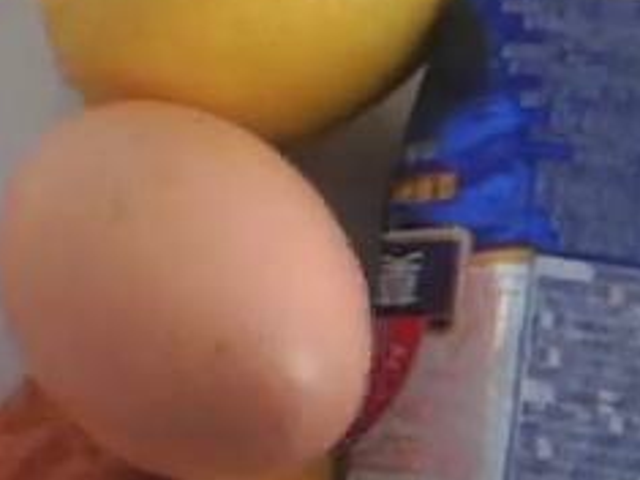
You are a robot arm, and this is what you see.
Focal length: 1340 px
If the camera had to face away from the egg @ (x=183, y=290), which way would it rotate, left or right?
Answer:
right
Rotating the image by a half turn, which half holds the blue-white milk carton @ (x=570, y=399), left or right?
Answer:
left
